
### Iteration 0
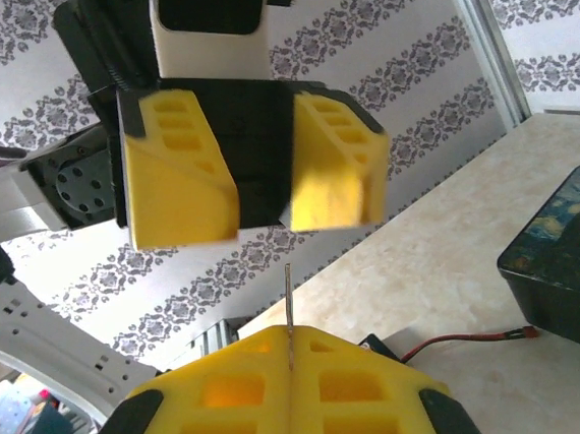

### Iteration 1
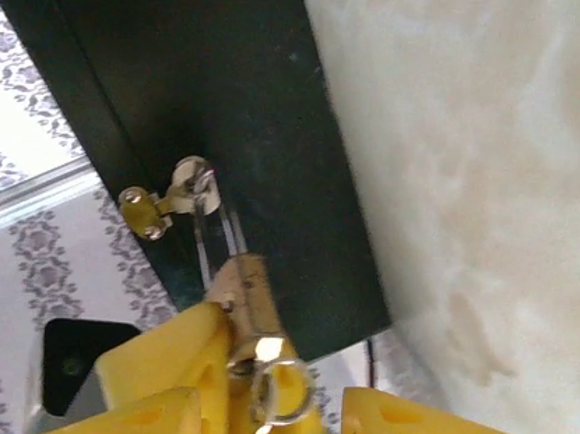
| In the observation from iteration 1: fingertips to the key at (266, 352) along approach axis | 3.6 centimetres |

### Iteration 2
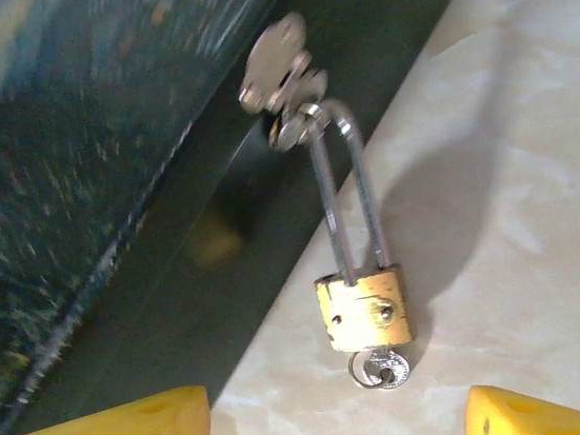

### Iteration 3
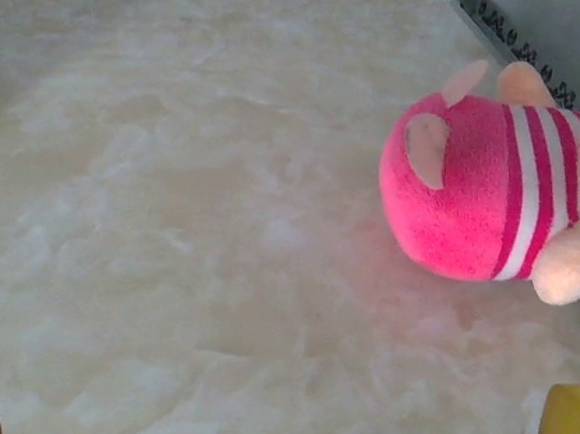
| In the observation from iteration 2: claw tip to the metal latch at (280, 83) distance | 7.6 centimetres |
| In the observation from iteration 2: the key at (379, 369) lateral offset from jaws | Right 1.5 centimetres |
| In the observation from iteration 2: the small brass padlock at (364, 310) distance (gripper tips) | 4.6 centimetres |
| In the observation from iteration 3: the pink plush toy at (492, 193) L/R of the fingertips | Right |
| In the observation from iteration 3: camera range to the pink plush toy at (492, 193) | 21.0 centimetres |
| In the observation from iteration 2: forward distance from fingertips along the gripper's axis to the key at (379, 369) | 4.5 centimetres |
